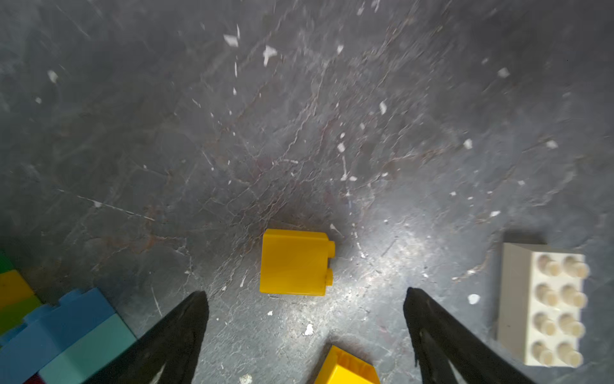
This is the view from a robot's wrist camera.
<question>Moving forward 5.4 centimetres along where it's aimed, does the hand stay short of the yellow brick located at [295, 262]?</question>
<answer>no</answer>
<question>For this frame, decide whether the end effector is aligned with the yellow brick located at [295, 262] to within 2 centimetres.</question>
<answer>yes</answer>
